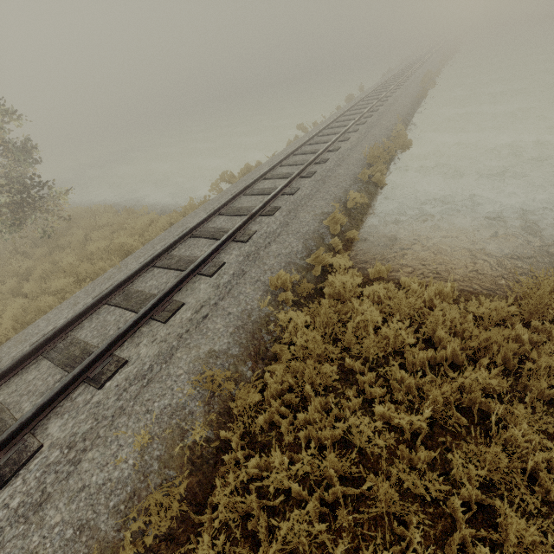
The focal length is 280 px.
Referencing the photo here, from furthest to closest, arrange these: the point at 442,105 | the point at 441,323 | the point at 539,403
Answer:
the point at 442,105, the point at 441,323, the point at 539,403

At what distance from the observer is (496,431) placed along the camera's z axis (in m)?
3.15

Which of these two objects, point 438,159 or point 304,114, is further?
point 304,114

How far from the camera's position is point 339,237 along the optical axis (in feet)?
23.4

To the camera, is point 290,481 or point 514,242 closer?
point 290,481

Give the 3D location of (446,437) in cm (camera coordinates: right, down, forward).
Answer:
(207, 196, 338)

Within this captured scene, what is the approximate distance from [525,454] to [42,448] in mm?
5800

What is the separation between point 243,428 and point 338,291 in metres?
2.94

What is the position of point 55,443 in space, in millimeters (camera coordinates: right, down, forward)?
(-2954, 2225, 3699)

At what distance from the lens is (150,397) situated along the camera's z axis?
412 centimetres

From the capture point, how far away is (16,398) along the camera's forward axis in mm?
4504

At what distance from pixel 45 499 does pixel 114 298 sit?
144 inches

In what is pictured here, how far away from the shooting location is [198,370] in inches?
171

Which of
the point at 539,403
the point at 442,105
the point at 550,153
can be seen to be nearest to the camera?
the point at 539,403

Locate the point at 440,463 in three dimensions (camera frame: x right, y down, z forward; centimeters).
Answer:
(188, 215, 320)

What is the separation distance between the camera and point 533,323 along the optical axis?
13.5ft

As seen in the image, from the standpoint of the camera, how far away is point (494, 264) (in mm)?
5523

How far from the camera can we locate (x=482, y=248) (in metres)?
6.00

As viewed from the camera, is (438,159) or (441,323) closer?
(441,323)

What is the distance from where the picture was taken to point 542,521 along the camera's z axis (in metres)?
2.68
